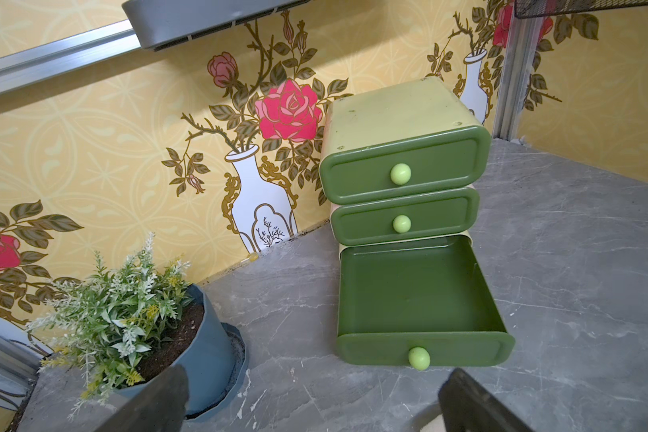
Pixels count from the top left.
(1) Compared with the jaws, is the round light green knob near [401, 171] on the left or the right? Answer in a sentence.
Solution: The round light green knob near [401, 171] lies to the gripper's right.
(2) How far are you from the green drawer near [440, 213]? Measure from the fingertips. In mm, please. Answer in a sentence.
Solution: The separation between the fingertips and the green drawer near [440, 213] measures 311 millimeters.
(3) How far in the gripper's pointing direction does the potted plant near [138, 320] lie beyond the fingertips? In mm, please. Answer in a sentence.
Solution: The fingertips would draw even with the potted plant near [138, 320] after a forward move of 146 millimeters.
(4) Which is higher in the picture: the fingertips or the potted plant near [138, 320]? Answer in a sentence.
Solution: In the picture, the potted plant near [138, 320] appears higher than the fingertips.
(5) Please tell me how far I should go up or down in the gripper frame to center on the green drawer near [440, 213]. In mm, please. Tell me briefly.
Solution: Move the gripper 48 millimeters down.
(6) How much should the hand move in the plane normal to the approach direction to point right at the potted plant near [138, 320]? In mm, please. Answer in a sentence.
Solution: It's 178 millimeters to the left and 115 millimeters down in the gripper's frame.
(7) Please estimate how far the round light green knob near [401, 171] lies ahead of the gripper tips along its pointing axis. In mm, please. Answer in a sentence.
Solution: The fingertips would draw even with the round light green knob near [401, 171] after a forward move of 253 millimeters.
